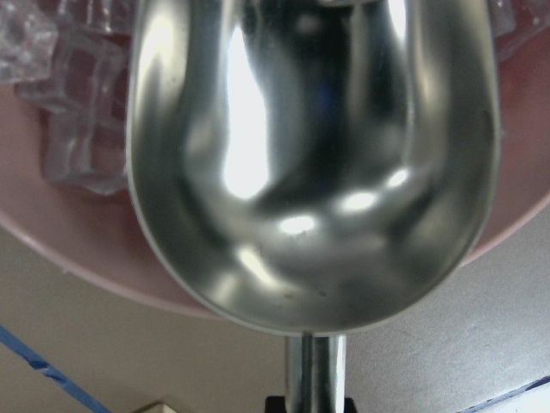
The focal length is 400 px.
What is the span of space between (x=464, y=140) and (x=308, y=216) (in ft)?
0.17

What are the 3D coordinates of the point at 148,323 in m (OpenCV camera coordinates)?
(-0.083, 0.077, 0.262)

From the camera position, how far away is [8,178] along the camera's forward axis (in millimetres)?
112

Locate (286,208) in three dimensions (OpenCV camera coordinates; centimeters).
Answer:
(0.3, 0.1, 11.6)

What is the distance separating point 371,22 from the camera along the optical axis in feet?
0.37

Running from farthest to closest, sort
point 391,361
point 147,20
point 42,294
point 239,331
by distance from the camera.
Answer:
point 391,361
point 239,331
point 42,294
point 147,20

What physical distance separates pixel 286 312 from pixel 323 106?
5.9cm

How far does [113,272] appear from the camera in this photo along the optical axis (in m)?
0.12

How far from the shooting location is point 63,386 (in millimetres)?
279

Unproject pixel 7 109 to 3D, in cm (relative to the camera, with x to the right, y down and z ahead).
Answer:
(-7.8, -2.9, 11.6)

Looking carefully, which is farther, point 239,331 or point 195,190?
point 239,331

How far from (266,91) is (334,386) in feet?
0.27

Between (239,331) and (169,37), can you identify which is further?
(239,331)

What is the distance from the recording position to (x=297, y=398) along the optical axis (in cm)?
10.6

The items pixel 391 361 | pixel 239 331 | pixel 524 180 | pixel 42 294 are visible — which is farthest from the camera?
pixel 391 361

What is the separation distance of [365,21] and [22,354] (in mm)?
281

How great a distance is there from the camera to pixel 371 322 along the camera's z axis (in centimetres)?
10.6

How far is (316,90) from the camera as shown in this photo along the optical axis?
11.5 centimetres

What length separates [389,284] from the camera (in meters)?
0.11

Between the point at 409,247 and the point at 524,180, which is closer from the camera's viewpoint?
the point at 409,247

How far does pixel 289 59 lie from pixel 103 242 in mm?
81

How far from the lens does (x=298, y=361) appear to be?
10.4 cm

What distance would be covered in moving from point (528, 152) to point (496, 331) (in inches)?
9.58
